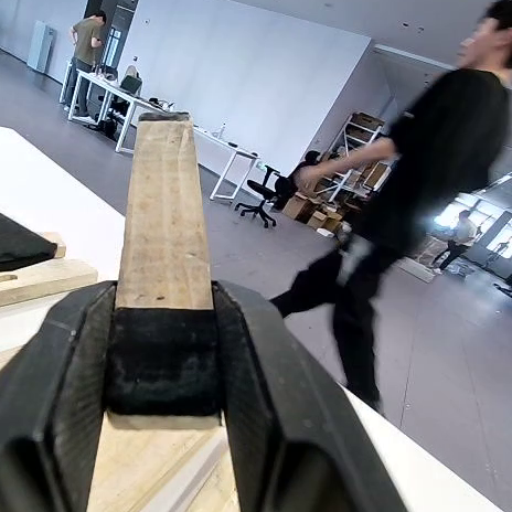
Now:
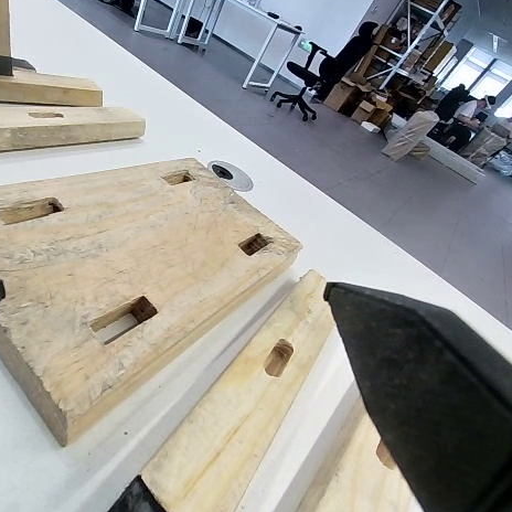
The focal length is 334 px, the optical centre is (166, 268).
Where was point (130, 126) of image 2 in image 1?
[83, 278]
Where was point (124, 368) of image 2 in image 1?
out of view
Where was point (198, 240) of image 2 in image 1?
hidden
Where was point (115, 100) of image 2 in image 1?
[74, 247]
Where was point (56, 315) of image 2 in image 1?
out of view
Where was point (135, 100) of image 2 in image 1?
[94, 245]
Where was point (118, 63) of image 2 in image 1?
[84, 207]
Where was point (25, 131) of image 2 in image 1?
out of view
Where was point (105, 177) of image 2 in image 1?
hidden
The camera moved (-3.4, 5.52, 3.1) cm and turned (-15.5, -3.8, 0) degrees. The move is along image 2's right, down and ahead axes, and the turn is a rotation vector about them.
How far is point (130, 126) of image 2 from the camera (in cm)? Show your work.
Match in image 1: (83, 278)
Lens distortion: small
With the camera's turn undone = (83, 278) rotated by (15.5, 3.8, 0) degrees = (104, 187)
Shift in y = 187 - 126 = 61 px
Pixels from centre = 187 - 268 = -81 px
Depth = (focal length × move down - pixels from centre × move ahead) / shift = (334 × 5.52 - (-81) × 3.1) / 61 = (1843.68 - (-251.1)) / 61 = 2094.78 / 61 = 34.3 cm
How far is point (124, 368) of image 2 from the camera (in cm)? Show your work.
Match in image 1: out of view, so can't triangulate
Depth by eye ≈ 14.7 cm
